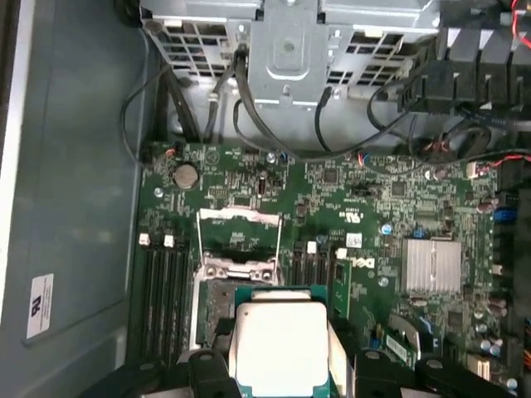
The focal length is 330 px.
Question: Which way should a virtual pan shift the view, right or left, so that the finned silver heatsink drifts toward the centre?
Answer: Right

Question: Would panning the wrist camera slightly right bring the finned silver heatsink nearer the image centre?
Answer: Yes

